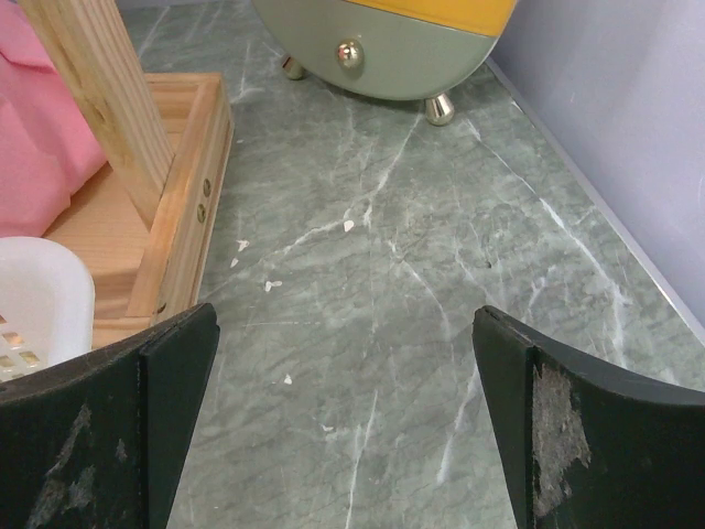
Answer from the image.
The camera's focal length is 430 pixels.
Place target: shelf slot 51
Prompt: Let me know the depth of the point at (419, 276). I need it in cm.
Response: Close to 29.7 cm.

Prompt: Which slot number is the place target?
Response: Slot 51.

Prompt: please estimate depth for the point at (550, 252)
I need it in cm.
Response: About 31.2 cm.

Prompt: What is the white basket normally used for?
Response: Holding or storing small items.

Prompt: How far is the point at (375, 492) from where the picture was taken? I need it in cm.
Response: 21.9 cm from the camera.

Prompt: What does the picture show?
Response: Two dark gripper fingers face a grey marble-patterned surface with small white scraps on it, near a wooden frame, pink fabric, a white plastic basket and a green and yellow object on short metallic feet.

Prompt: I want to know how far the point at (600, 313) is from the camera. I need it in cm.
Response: It's roughly 28.3 cm from the lens.

